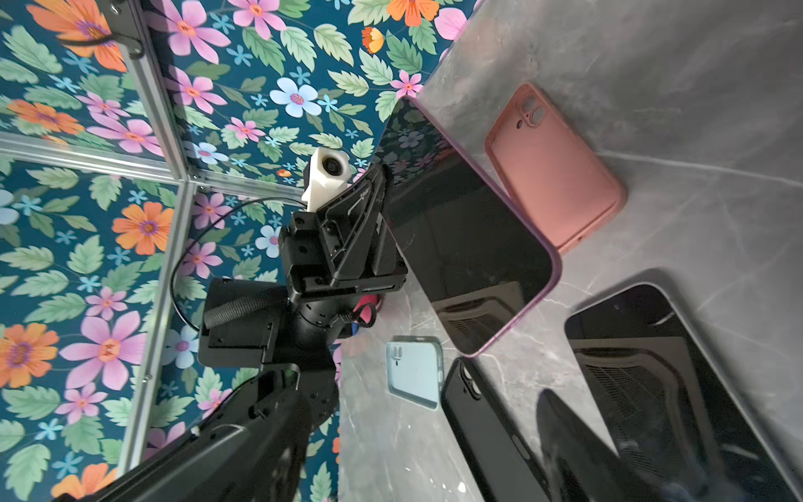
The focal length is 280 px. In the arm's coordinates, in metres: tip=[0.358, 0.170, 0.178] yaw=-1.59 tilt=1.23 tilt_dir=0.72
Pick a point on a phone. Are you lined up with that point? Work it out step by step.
Phone: pixel (469, 260)
Where the gripper would land if it went straight down: (645, 373)
Gap right in the picture ≈ -0.018 m
Gap up in the picture ≈ 0.055 m
Picture right, in the arm's axes = (cos(yaw), sin(yaw)) = (cos(-1.59), sin(-1.59)) = (-0.019, -1.000)
Picture up, in the arm's axes = (-sin(yaw), cos(yaw)) = (1.000, -0.019)
Move = gap right × picture right + gap up × picture up = -0.018 × (-0.019, -1.000) + 0.055 × (1.000, -0.019) = (0.055, 0.017) m
Goal = tip + move = (0.358, 0.170) + (0.055, 0.017) = (0.413, 0.187) m
Distance to move = √(0.055² + 0.017²) = 0.058 m
Lined up (within 0.02 m)? 0.058 ≥ 0.02, so no
